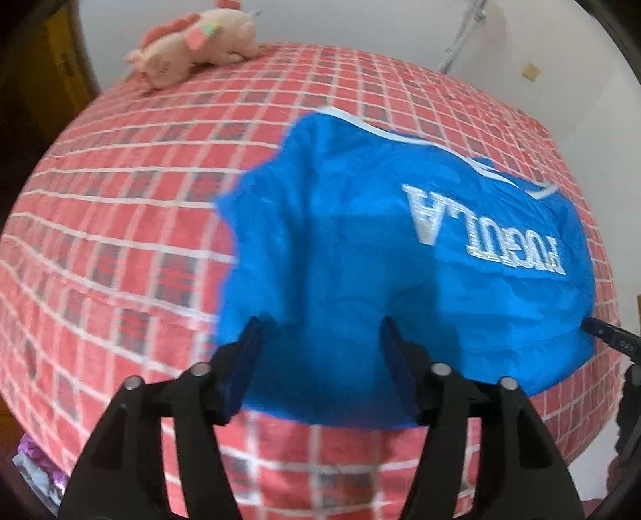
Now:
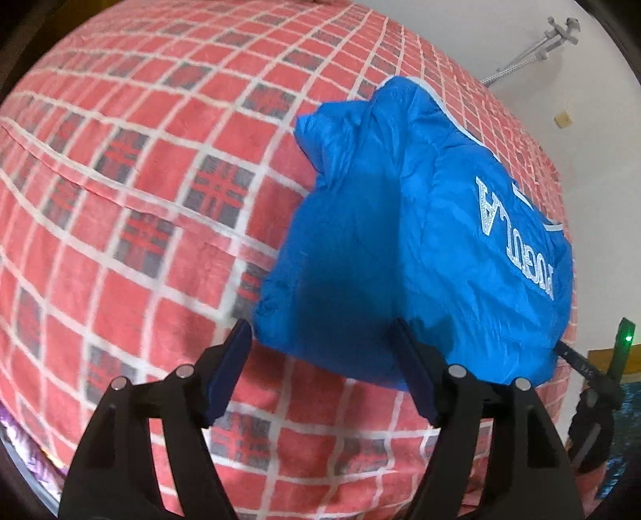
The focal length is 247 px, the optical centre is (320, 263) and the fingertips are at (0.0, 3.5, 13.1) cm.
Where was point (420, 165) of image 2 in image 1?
[332, 202]
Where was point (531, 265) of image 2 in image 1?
[518, 249]
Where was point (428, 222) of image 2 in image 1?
[339, 261]
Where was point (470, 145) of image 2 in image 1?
[400, 152]
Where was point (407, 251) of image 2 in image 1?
[316, 298]
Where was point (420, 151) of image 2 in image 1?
[330, 186]
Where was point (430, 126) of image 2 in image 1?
[343, 153]
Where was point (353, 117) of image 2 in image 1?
[252, 184]
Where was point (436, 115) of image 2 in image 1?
[352, 137]
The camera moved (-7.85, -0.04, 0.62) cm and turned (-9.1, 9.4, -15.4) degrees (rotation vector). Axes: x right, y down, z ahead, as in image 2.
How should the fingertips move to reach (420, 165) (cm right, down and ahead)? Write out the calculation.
In image 1: (332, 202)
Lens distortion: too large to triangulate
Depth by eye: about 15.7 cm
Right of the camera: about 7.1 cm
Down from the camera: about -7.0 cm
Offset = (right, down, depth) - fingertips = (7.1, -7.0, 15.7) - (0.0, 3.5, 13.1) = (7.1, -10.5, 2.6) cm
Between the fingers? no
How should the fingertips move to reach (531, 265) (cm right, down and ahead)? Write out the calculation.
In image 1: (518, 249)
Lens distortion: too large to triangulate
Depth by eye: about 20.6 cm
Right of the camera: about 24.1 cm
Down from the camera: about 0.3 cm
Offset = (right, down, depth) - fingertips = (24.1, 0.3, 20.6) - (0.0, 3.5, 13.1) = (24.1, -3.2, 7.5) cm
Between the fingers? no
